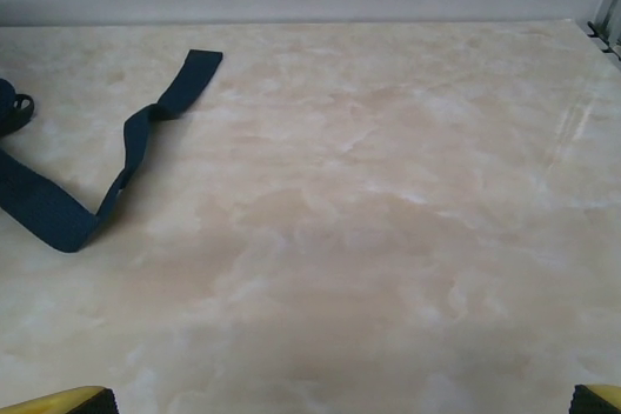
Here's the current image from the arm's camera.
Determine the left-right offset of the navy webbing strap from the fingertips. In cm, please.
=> 15.5 cm to the left.
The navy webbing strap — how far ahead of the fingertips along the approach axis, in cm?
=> 14.4 cm.
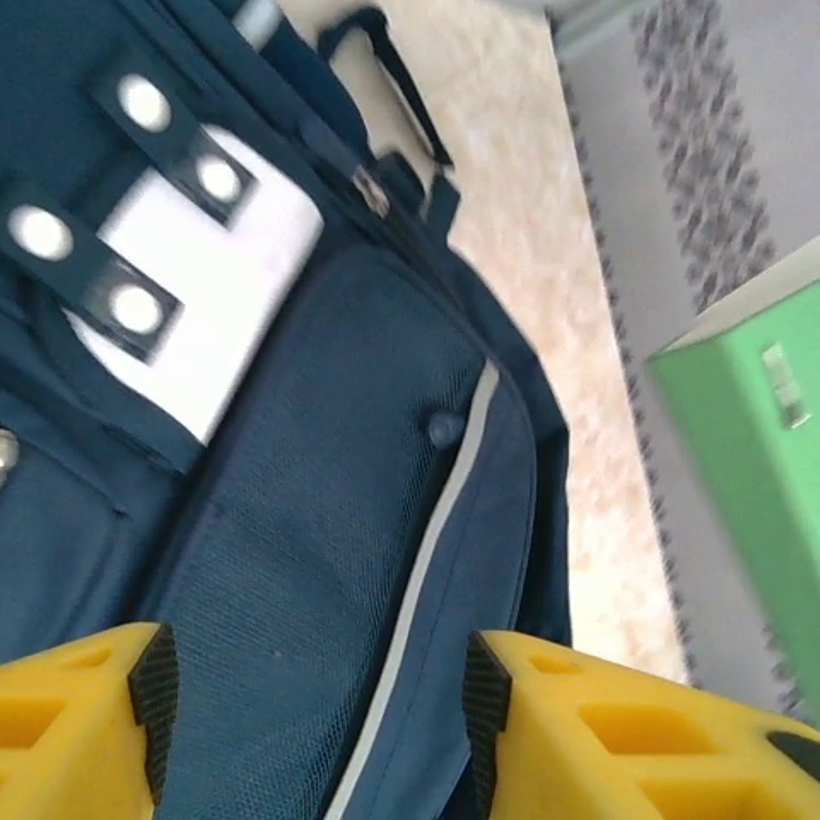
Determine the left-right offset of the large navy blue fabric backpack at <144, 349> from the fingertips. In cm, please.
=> 5.4 cm to the left.
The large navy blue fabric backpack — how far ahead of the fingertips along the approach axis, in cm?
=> 12.1 cm.
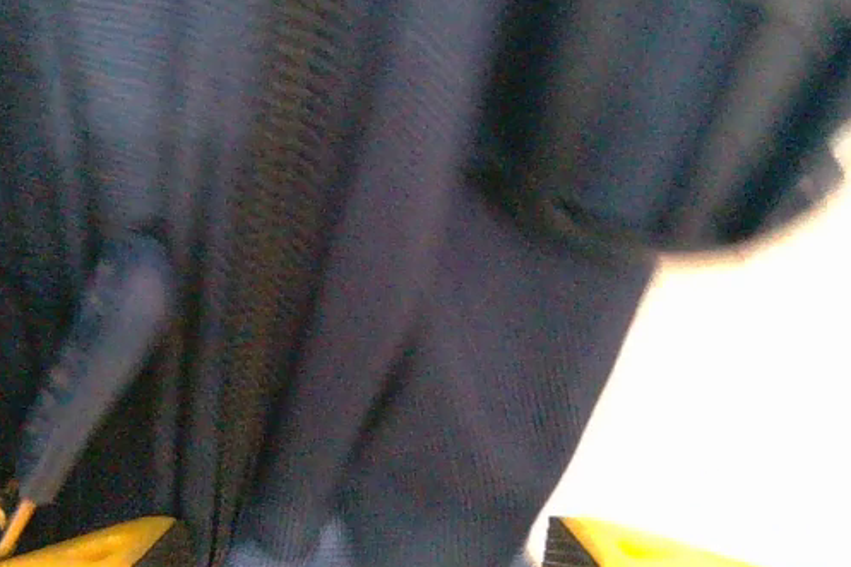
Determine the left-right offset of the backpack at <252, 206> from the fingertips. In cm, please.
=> 1.4 cm to the left.
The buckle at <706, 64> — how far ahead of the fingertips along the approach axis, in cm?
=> 2.3 cm.
